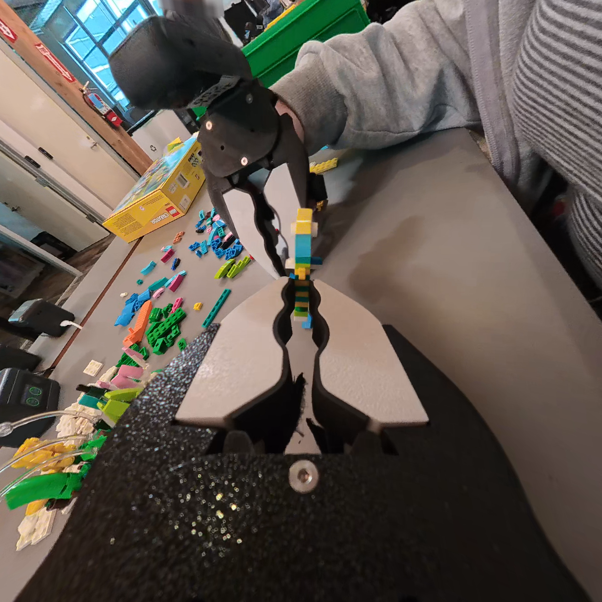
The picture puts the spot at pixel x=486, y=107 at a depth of 192 mm.
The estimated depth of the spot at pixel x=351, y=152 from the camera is 329 mm.
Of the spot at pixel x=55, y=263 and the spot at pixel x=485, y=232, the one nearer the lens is the spot at pixel x=485, y=232.
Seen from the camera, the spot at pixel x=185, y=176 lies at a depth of 521 mm.
